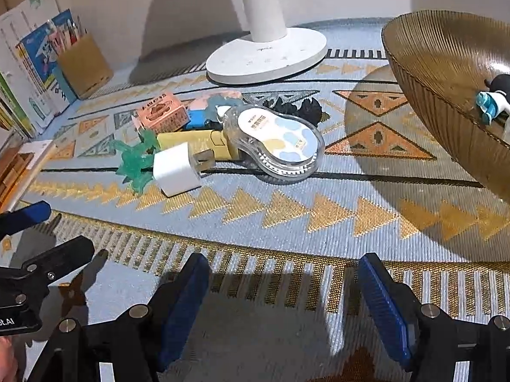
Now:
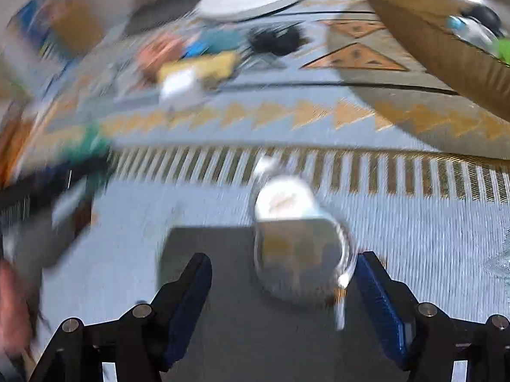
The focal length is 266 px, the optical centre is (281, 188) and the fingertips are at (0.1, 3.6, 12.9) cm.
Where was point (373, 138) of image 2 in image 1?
[397, 248]
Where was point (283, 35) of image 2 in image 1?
[297, 108]
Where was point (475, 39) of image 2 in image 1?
[502, 116]
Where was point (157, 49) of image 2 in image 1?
[157, 112]
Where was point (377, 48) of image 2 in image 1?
[400, 130]
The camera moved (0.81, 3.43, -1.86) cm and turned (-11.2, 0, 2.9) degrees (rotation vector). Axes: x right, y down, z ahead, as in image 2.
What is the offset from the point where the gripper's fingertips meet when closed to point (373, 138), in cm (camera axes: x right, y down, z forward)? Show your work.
Match in image 1: (397, 248)
Lens distortion: too large to triangulate
Depth by eye ≈ 15.5 cm
Right of the camera ≈ 5.6 cm
Down from the camera ≈ -3.1 cm
From the fingertips = (right, down, depth) − fingertips = (5.6, -3.1, 15.5) − (0.1, 3.6, 12.9) = (5.5, -6.7, 2.6) cm
If I closed now, would that point be between the fingertips? no
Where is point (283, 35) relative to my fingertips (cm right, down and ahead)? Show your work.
Match in image 1: (297, 108)
Lens distortion: too large to triangulate
Depth by eye ≈ 20.2 cm
Right of the camera ≈ 0.1 cm
Down from the camera ≈ -13.2 cm
From the fingertips = (right, down, depth) − fingertips = (0.1, -13.2, 20.2) − (0.1, 3.6, 12.9) = (0.0, -16.8, 7.3) cm
If I closed now, would that point be between the fingertips? no
